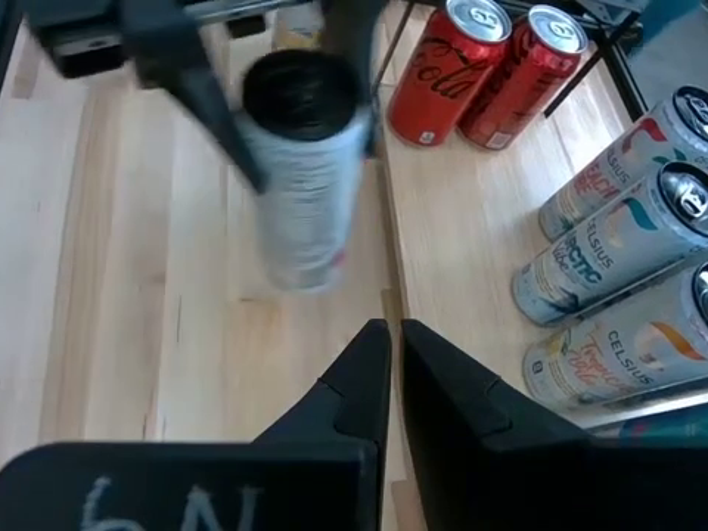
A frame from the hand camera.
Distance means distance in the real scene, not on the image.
The Euclidean distance from the spot at (634, 337) to the spot at (145, 161) measures 0.394 m.
The distance between the lens and the spot at (145, 161) is 0.414 m.
The spot at (668, 241) lies at roughly 0.277 m from the camera.
In the depth comparison of the spot at (483, 34) and the spot at (434, 344), the closer one is the spot at (434, 344).
Of the spot at (634, 337) and the spot at (441, 269), the camera is farther from the spot at (441, 269).
The spot at (388, 480) appears at a camera distance of 0.356 m.
